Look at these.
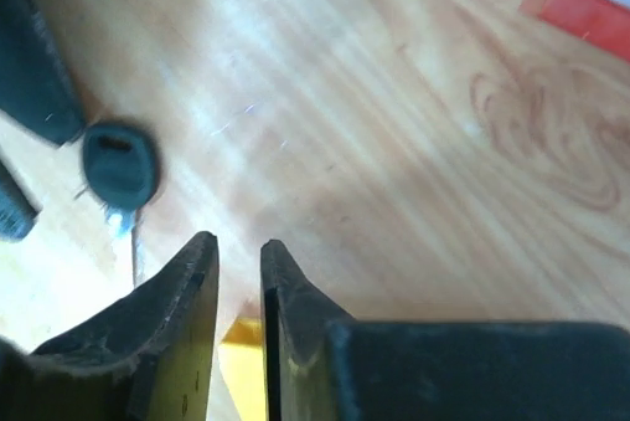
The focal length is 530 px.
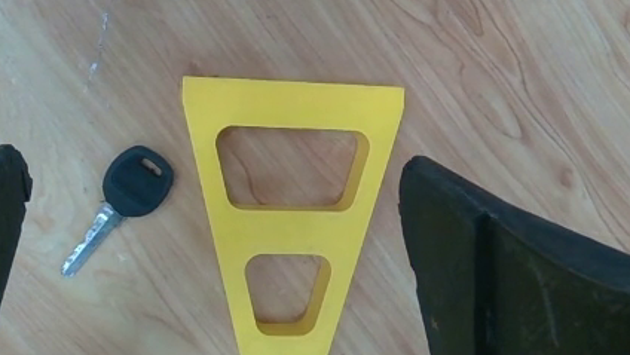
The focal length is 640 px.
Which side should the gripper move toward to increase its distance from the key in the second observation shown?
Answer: right
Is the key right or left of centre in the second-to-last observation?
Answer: left
